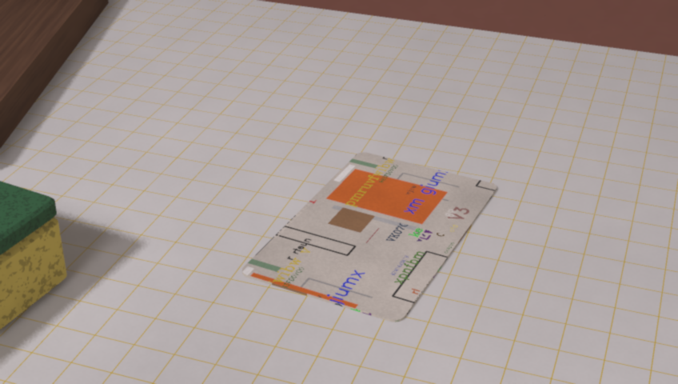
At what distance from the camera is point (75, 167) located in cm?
37.4

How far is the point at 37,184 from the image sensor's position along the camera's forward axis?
0.363 metres

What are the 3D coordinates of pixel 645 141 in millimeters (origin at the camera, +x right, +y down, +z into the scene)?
(116, -19, 392)

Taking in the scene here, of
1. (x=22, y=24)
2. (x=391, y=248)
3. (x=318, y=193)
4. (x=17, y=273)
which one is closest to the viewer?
(x=17, y=273)

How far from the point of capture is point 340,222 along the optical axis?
342 millimetres

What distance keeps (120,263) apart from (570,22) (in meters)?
2.242

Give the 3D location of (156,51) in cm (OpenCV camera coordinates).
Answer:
(-8.1, -6.2, 46.2)

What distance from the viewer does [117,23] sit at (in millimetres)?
490

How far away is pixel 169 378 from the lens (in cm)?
27.7

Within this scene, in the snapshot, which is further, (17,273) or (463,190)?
(463,190)

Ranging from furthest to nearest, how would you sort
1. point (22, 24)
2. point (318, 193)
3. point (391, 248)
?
point (22, 24) > point (318, 193) > point (391, 248)

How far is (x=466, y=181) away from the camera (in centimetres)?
36.5

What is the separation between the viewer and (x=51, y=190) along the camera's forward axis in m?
0.360

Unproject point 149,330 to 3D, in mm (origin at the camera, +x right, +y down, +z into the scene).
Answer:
(-54, 39, 295)

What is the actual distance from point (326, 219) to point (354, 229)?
0.035ft

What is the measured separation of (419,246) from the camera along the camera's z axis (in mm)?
330

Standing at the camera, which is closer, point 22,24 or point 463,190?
point 463,190

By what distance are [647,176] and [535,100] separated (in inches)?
2.67

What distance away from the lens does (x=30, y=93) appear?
41.3 centimetres

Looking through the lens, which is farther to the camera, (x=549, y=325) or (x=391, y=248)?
(x=391, y=248)

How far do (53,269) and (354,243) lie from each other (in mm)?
93

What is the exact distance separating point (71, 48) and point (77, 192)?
0.403 feet

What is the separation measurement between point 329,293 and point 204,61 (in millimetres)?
178
